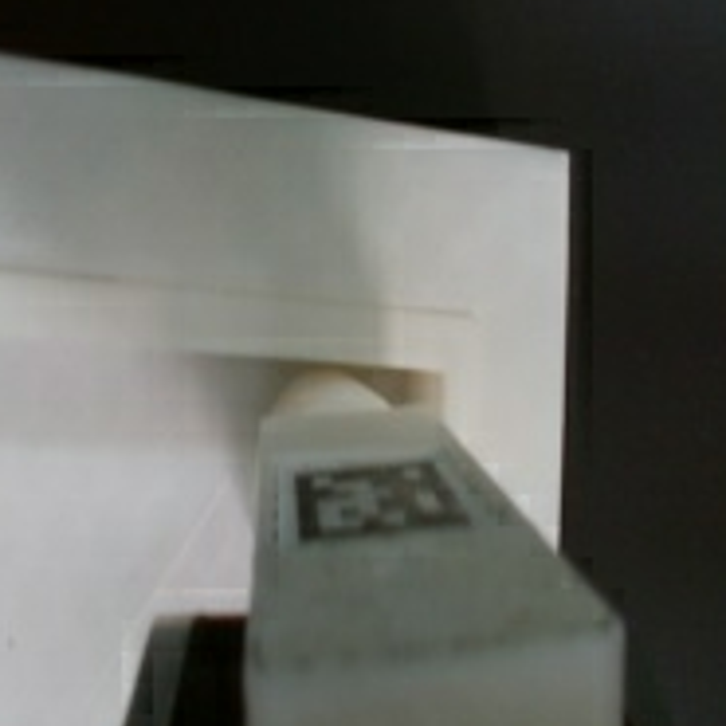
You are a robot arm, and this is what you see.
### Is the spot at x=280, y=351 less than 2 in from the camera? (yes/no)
no

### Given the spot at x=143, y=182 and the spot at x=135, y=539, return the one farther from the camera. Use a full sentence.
Ranking the spot at x=143, y=182 and the spot at x=135, y=539 by depth, the farther comes out as the spot at x=135, y=539.

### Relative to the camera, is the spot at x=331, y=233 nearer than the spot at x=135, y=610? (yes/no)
yes

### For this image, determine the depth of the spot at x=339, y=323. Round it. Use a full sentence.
The distance between the lens and the spot at x=339, y=323 is 5 in.

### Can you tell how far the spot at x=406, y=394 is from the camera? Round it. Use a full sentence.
From the lens, the spot at x=406, y=394 is about 5 in away.

